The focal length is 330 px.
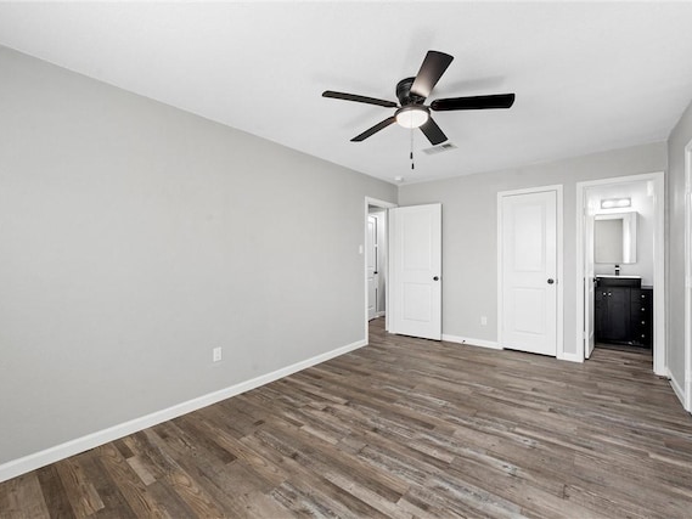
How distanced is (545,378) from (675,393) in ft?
3.42

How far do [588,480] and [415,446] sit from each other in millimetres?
986

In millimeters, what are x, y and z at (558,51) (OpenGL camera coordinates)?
(1306, 1275, -1968)

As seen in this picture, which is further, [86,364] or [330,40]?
[86,364]

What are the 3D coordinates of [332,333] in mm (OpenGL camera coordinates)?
(-170, -967, -4250)

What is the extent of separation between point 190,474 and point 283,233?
2.29 m

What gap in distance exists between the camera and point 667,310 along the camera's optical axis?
3.38 m

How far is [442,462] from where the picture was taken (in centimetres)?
203

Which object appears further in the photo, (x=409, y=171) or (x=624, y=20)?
(x=409, y=171)

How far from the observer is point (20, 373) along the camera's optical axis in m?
2.00

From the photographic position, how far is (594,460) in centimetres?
203

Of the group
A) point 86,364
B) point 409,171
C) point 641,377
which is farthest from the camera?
point 409,171

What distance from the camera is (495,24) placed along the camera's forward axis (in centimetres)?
175

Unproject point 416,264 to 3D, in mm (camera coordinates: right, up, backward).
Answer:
(1144, -76, -5226)

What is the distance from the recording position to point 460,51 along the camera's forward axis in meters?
1.98

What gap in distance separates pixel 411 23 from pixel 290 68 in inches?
33.3

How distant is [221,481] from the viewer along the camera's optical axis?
6.22 ft

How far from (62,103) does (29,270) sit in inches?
43.4

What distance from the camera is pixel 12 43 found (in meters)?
1.95

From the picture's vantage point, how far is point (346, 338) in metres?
4.46

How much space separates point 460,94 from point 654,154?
2.71 meters

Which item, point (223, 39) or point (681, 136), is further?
point (681, 136)

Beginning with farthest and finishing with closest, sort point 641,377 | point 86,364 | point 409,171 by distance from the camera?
point 409,171 → point 641,377 → point 86,364
